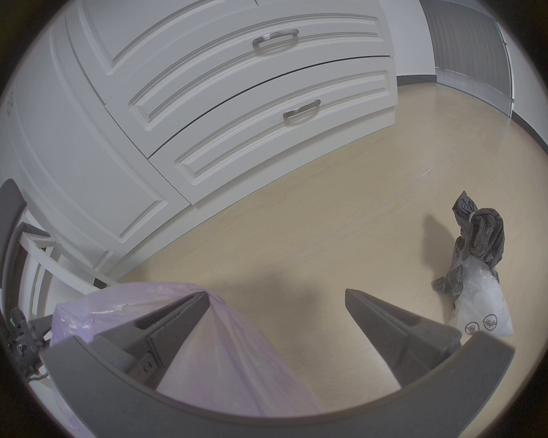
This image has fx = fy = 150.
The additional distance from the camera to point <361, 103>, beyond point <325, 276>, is 0.10 meters.
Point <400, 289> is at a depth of 0.17 meters.
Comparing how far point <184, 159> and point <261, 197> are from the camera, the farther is point <261, 197>.
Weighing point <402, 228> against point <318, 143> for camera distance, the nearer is point <402, 228>.
